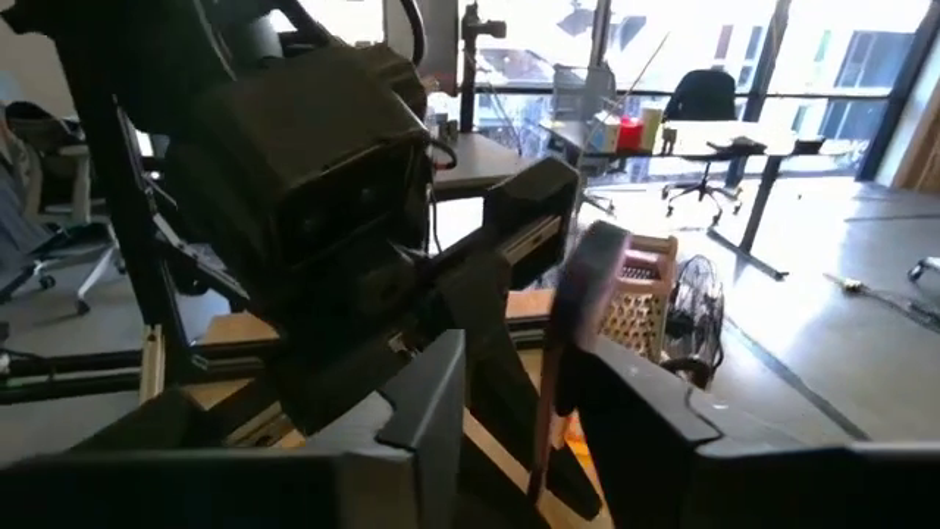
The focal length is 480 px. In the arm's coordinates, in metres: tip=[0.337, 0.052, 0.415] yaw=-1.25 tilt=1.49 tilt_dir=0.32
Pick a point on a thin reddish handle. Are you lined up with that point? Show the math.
Thin reddish handle: at (544, 419)
Where the gripper would land if lowered vertically: (515, 495)
Error right in the picture: about 0.005 m
Error up in the picture: about -0.005 m (as if seen from straight overhead; perspective puts the point's pixel above the landing spot)
Picture right, in the arm's axes = (cos(yaw), sin(yaw)) = (cos(-1.25), sin(-1.25)) = (0.315, -0.949)
Picture up, in the arm's axes = (-sin(yaw), cos(yaw)) = (0.949, 0.315)
Move = error right * picture right + error up * picture up = 0.005 * (0.315, -0.949) + (-0.005) * (0.949, 0.315) = (-0.003, -0.006) m
Target = tip + move = (0.337, 0.052) + (-0.003, -0.006) = (0.334, 0.046) m
Length of the move = sqrt((-0.003)^2 + (-0.006)^2) = 0.007 m
Lined up (within 0.02 m)? 0.007 < 0.02, so yes
